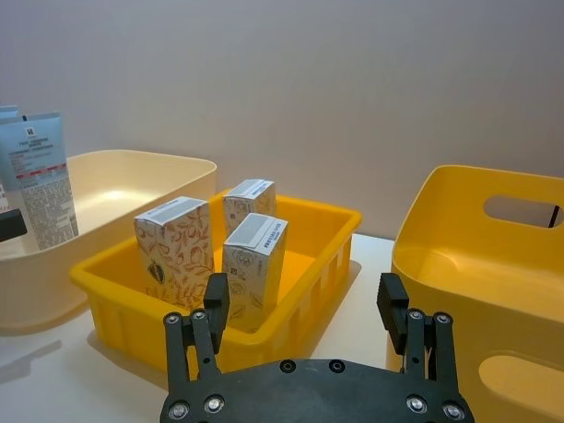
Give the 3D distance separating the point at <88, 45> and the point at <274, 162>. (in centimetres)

Approximately 37.5 cm

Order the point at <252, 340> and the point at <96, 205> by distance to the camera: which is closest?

The point at <252, 340>

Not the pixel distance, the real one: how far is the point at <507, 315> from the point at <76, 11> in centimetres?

Approximately 70.7 cm

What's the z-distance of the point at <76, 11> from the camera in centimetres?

Approximately 58.1 cm

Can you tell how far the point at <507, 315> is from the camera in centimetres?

Approximately 18.2 cm

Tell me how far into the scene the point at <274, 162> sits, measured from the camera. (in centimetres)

Approximately 54.1 cm

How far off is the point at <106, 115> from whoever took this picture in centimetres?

Approximately 63.8 cm

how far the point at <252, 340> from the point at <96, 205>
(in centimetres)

Approximately 47.5 cm

